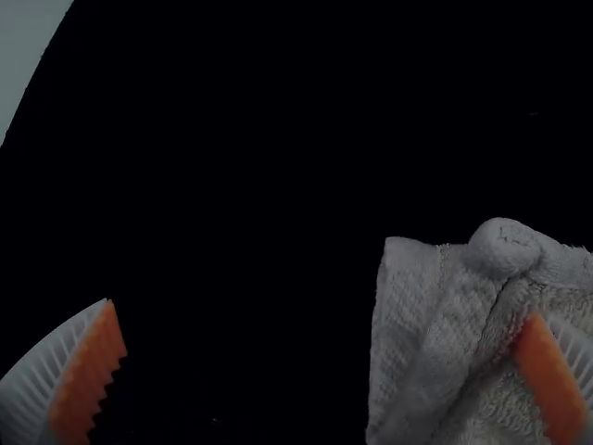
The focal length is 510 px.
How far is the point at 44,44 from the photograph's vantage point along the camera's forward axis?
332 mm

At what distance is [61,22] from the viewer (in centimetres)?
33.9

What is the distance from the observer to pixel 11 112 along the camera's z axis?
29.3cm
